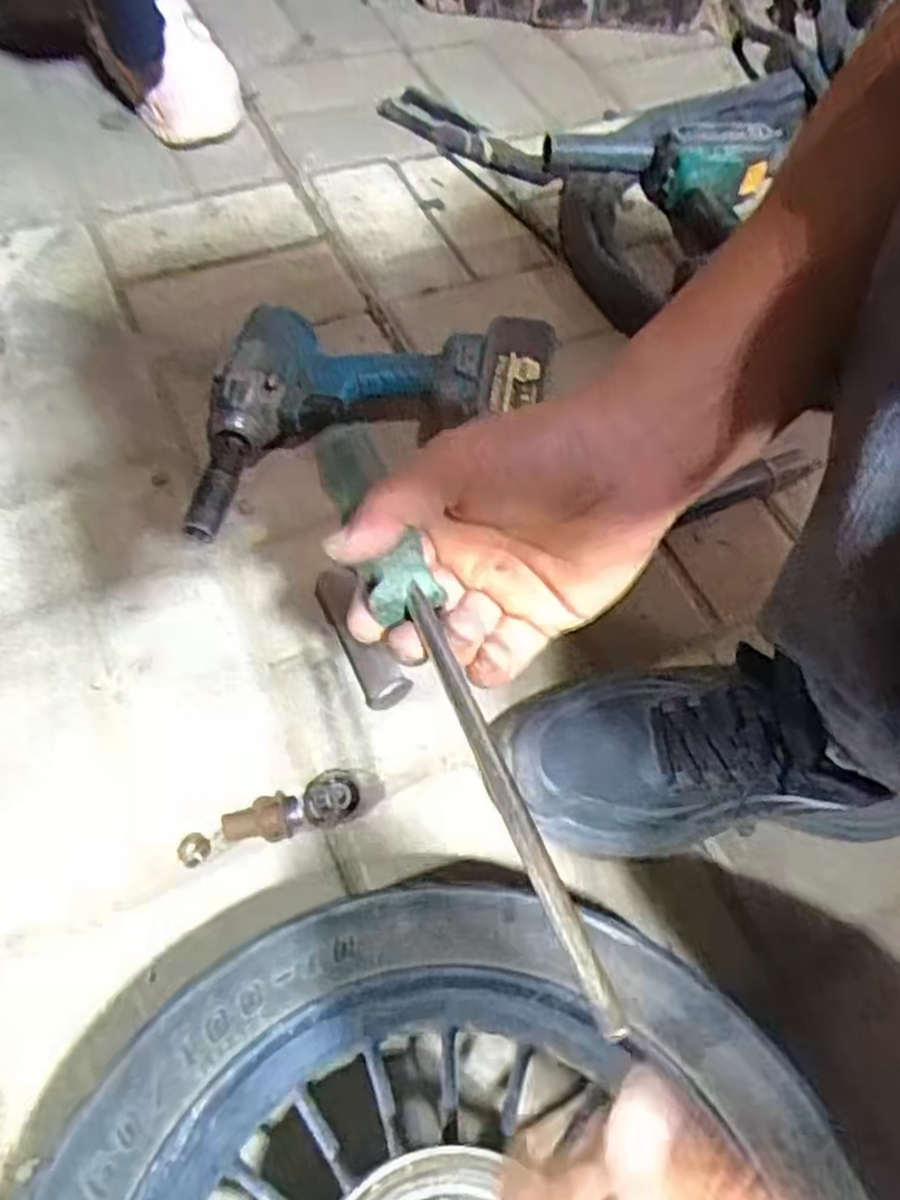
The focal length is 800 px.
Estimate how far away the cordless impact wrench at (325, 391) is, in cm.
59.2
